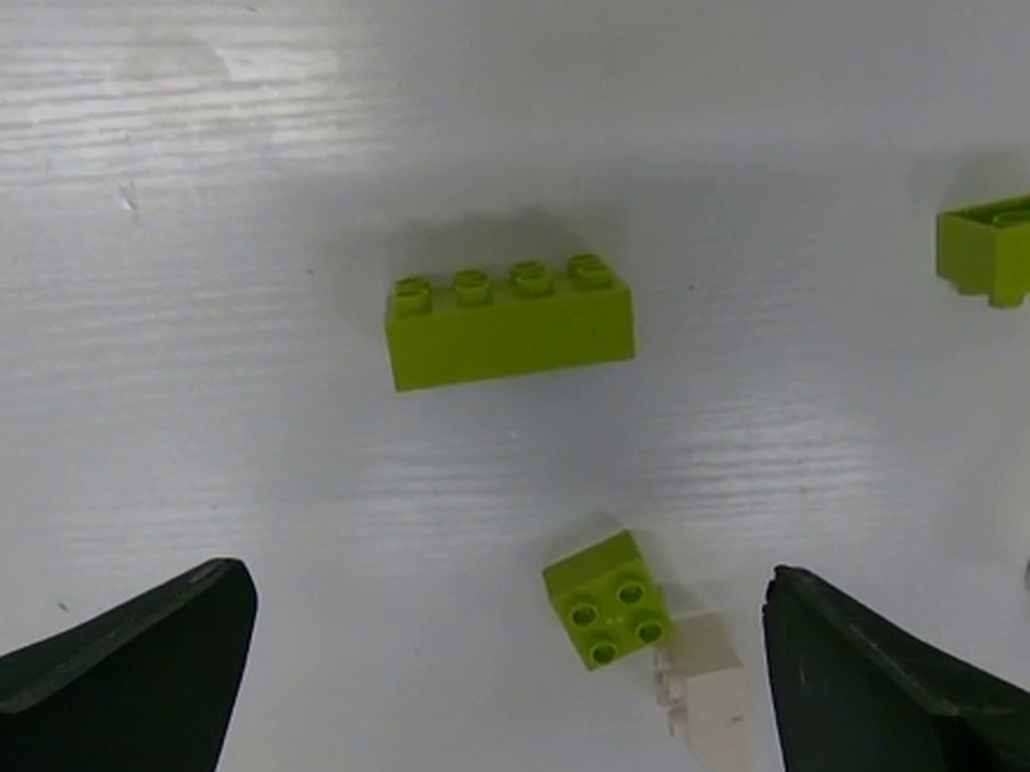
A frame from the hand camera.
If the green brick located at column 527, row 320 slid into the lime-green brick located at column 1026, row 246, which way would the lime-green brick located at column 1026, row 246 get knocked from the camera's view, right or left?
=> right
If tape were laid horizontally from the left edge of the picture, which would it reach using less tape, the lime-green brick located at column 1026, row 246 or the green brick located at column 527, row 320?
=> the green brick
